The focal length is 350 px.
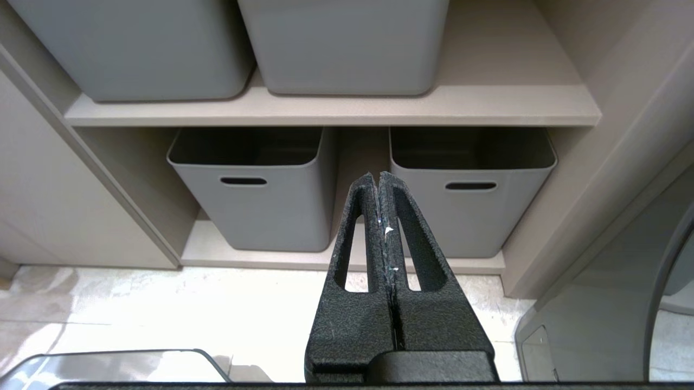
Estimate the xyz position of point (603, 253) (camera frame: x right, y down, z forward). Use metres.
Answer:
(0.350, 0.076, 0.472)

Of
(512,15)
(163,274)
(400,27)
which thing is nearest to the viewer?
(400,27)

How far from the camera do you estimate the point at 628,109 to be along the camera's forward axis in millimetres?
410

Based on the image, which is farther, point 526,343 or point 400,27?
point 526,343

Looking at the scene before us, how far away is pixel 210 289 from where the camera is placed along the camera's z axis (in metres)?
0.799

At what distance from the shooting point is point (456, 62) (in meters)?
0.525

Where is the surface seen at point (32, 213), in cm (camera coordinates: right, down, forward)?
(-59.9, 2.9, 65.8)

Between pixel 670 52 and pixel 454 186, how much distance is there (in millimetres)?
308

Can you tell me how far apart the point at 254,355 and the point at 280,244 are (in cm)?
23.0

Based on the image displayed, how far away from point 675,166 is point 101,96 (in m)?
0.745

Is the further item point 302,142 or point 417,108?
point 302,142

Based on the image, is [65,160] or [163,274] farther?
[163,274]

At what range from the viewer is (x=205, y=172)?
587mm

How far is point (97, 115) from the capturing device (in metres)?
0.488

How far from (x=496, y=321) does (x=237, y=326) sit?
0.545m

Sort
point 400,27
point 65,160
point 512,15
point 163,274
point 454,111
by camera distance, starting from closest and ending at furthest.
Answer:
point 400,27 → point 454,111 → point 65,160 → point 512,15 → point 163,274

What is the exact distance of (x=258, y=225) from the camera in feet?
2.353

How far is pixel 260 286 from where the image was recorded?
31.50 inches

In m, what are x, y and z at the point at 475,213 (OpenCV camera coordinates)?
(0.233, 0.028, 0.633)

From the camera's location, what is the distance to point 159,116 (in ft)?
1.581

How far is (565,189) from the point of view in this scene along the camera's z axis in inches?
21.35

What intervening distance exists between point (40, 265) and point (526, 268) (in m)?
1.118

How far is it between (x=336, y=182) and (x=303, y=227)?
196mm
